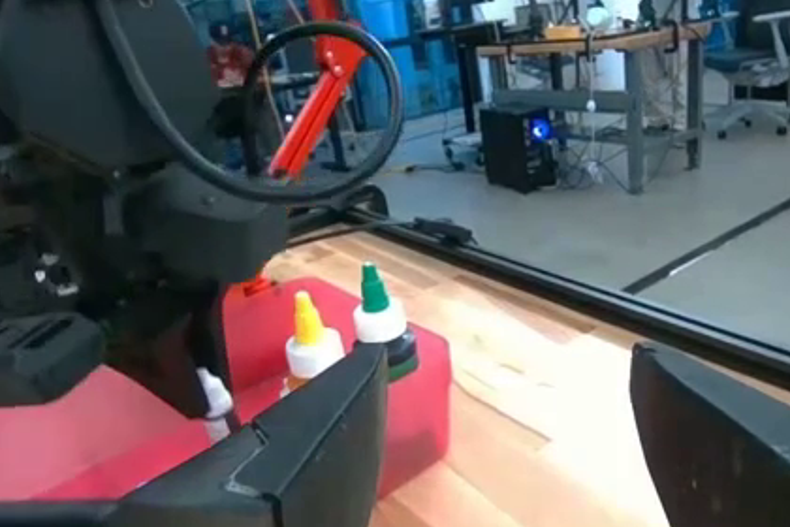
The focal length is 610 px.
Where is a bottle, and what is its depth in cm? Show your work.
Pixel: (380, 320)
Endpoints: (361, 279), (401, 376)
Apparent span = √((401 − 361)² + (376 − 279)²) = 105 px
Actual span ≈ 5.5 cm
Depth = focal length × actual span / apparent span = 610 × 5.5 / 105 = 32.0 cm
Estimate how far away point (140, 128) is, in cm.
20.3
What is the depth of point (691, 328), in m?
0.431
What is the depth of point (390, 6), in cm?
423.1
